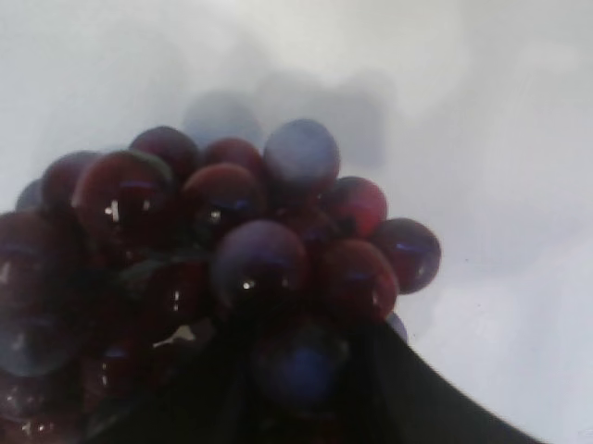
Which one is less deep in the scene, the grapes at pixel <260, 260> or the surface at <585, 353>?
the grapes at pixel <260, 260>

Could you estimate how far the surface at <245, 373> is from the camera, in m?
roughly 0.083 meters

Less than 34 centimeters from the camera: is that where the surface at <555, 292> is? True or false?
true

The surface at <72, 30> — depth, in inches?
roughly 4.7 inches

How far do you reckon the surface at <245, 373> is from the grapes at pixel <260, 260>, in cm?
roughly 2.1 centimeters

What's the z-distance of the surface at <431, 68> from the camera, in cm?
roughly 14.1 centimeters

